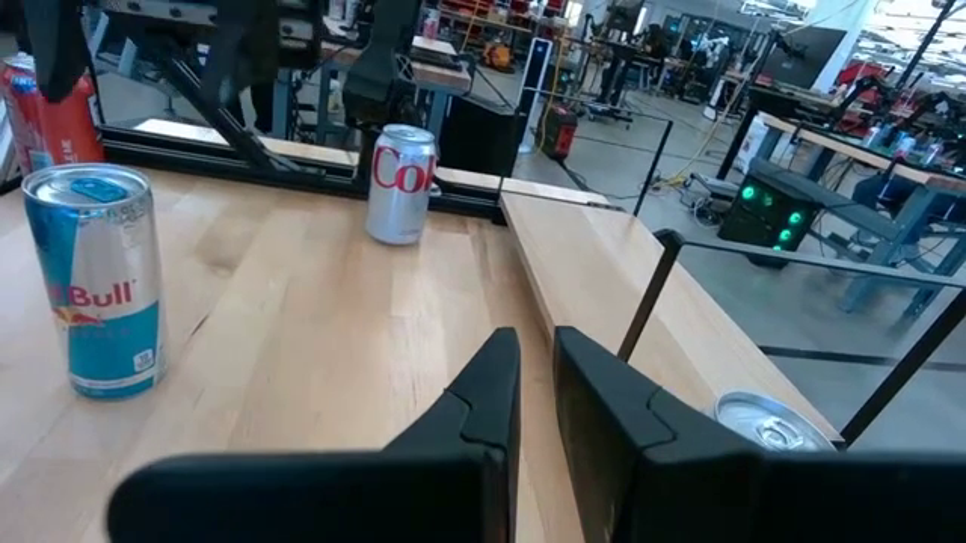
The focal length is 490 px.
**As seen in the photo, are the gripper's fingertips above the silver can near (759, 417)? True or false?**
True.

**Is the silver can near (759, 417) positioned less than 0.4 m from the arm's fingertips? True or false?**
True.

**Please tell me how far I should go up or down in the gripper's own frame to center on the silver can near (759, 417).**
Down 0.087 m.

